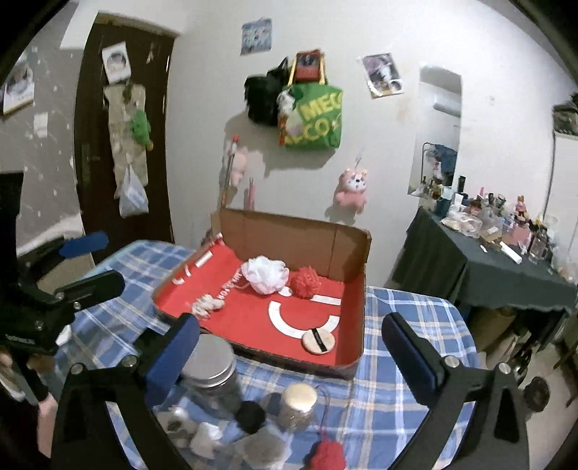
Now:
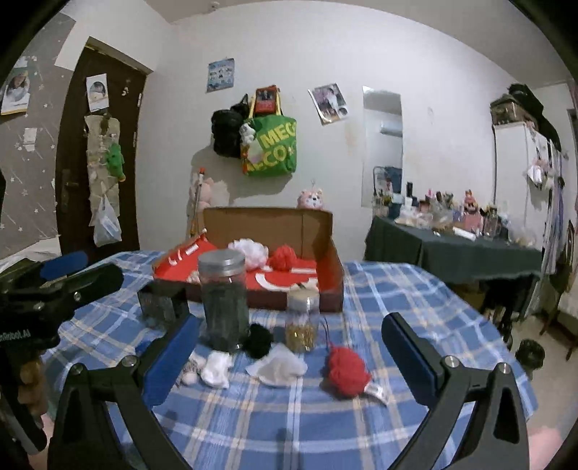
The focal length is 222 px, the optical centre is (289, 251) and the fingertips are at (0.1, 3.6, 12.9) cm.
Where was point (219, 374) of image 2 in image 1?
[206, 450]
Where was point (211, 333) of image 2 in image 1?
[203, 399]
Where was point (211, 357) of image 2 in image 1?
[200, 429]
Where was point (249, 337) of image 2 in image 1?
[240, 410]
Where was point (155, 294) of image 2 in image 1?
[148, 343]
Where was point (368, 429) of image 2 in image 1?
out of view
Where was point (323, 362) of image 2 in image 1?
[309, 449]
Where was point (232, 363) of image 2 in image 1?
[221, 434]
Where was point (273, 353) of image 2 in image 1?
[262, 435]
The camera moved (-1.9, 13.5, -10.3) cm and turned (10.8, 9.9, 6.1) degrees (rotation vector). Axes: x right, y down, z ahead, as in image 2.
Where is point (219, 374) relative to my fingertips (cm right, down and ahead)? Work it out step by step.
Same point in image 1: (206, 450)
Lens distortion: too large to triangulate
Depth by eye ≈ 20.5 cm
Right of the camera ≈ -7.5 cm
Down from the camera ≈ 13.3 cm
From the fingertips = (right, down, depth) - fingertips = (-7.5, 13.3, 20.5) - (0.1, 3.6, 12.9) = (-7.6, 9.7, 7.6) cm
Between the fingers? no
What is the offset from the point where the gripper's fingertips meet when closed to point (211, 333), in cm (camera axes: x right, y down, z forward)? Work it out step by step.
Same point in image 1: (203, 399)
Lens distortion: too large to triangulate
Depth by eye ≈ 25.7 cm
Right of the camera ≈ -9.9 cm
Down from the camera ≈ 10.5 cm
From the fingertips = (right, down, depth) - fingertips = (-9.9, 10.5, 25.7) - (0.1, 3.6, 12.9) = (-10.0, 6.9, 12.8) cm
Between the fingers? no
